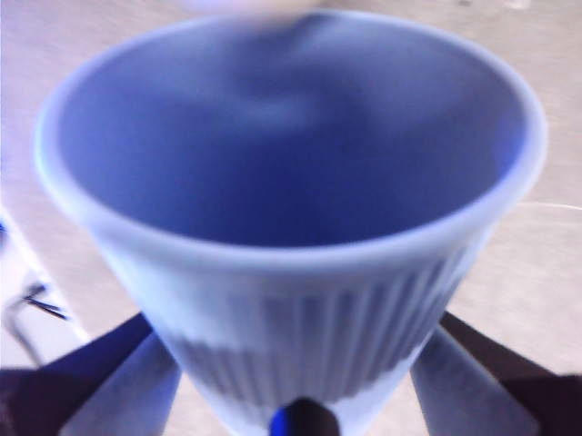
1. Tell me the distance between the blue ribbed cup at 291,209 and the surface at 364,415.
6.2 cm
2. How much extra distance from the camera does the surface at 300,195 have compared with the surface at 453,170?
3.8 cm
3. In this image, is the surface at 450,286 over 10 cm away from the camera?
No
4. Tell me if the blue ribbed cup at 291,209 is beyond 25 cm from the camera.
No
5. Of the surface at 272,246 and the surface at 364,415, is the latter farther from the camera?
No
